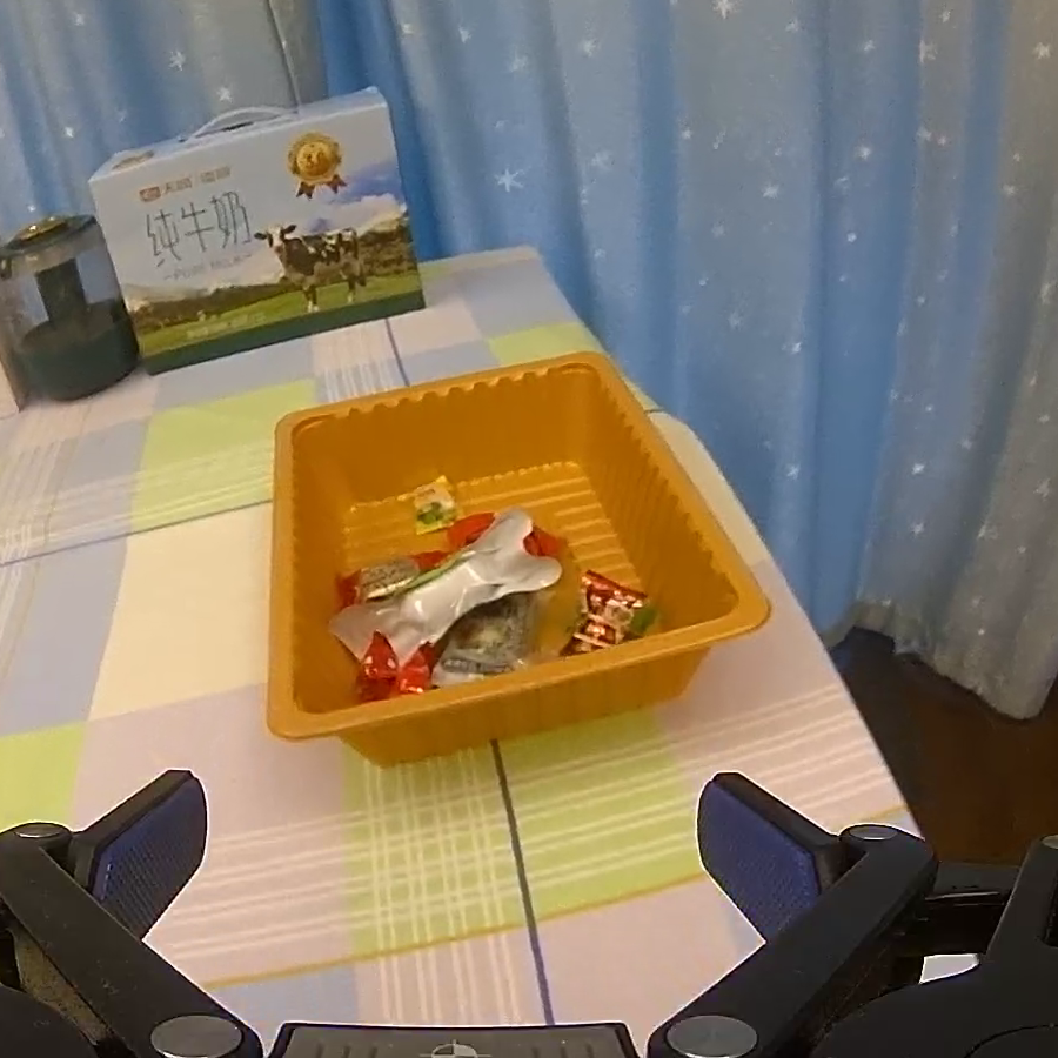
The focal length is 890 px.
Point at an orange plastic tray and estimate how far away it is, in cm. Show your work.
Position in the image: (702, 523)
Edge pixels: (268, 605), (711, 511)
Size in pixels = √((711 - 268)² + (605 - 511)²) = 453 px
True size ≈ 21.6 cm
Depth = focal length × true size / size in pixels = 890 × 21.6 / 453 = 42.4 cm
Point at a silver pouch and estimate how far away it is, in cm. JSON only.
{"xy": [460, 595], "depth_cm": 42.9}
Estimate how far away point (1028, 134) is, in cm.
75.8
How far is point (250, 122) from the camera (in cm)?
72.1
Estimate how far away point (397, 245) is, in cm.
76.7
